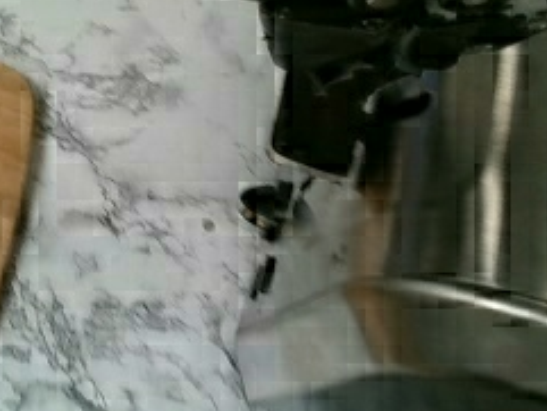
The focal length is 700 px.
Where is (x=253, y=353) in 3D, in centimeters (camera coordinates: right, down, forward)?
(-0.8, 6.0, 28.4)

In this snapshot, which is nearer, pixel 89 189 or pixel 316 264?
pixel 316 264

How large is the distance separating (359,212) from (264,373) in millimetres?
93

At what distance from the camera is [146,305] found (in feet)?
1.098

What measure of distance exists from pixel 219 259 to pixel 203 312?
1.10 inches

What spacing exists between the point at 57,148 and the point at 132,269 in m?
0.072

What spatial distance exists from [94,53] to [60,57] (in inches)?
0.71

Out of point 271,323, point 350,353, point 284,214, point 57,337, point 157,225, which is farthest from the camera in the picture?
point 157,225

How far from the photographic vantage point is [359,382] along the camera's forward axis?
21.2 cm

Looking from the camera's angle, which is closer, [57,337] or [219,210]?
[57,337]

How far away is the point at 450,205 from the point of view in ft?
0.634

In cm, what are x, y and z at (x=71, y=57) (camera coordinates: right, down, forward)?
(-10.6, -7.8, 36.3)

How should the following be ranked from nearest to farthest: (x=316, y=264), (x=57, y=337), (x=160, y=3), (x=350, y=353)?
(x=350, y=353)
(x=316, y=264)
(x=57, y=337)
(x=160, y=3)

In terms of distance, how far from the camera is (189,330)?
33.7 centimetres

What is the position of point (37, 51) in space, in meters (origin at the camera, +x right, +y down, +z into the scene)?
(-0.123, -0.081, 0.359)

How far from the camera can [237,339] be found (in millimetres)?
305

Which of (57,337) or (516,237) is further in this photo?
(57,337)

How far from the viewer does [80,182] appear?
0.345m

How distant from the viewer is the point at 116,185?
1.145ft

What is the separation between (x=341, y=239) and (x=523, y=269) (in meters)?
0.053

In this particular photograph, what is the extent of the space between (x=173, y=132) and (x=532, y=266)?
22.5 centimetres

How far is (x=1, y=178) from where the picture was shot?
31.5cm

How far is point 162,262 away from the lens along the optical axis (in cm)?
34.3
